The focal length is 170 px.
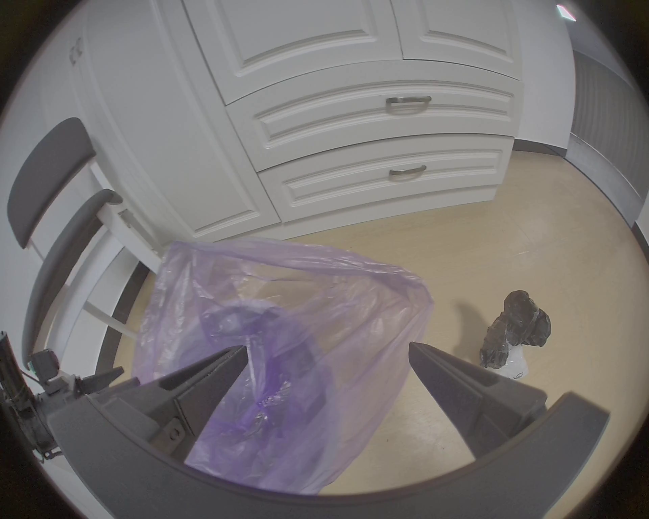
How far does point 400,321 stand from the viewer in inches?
13.41

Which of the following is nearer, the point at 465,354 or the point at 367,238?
the point at 465,354

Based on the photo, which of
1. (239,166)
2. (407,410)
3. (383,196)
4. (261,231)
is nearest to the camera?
(407,410)

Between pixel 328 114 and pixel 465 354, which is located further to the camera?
pixel 328 114

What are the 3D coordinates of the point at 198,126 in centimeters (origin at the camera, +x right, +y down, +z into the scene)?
(-30.2, -32.1, 29.9)

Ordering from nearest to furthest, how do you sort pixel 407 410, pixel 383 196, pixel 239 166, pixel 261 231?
pixel 407 410
pixel 239 166
pixel 383 196
pixel 261 231

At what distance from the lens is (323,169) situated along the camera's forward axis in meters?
0.42

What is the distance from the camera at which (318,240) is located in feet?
1.91

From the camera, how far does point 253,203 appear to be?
1.610 feet

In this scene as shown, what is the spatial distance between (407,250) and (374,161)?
0.26 m

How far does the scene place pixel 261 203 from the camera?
492 millimetres

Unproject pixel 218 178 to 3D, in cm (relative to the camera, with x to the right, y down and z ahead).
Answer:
(-29.5, -22.7, 41.4)

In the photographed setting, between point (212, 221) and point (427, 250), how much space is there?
0.68 meters

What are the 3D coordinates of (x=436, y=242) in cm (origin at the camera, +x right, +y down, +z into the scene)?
(32.4, -5.0, 45.6)

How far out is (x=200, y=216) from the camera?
502mm

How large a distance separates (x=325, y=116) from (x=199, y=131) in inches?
12.08

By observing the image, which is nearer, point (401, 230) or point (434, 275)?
point (434, 275)

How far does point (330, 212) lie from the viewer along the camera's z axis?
0.54 metres

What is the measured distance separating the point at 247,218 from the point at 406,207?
518 millimetres

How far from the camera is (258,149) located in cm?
36.7

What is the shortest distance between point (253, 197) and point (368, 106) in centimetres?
38.1

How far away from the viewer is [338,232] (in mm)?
580

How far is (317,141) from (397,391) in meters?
0.56
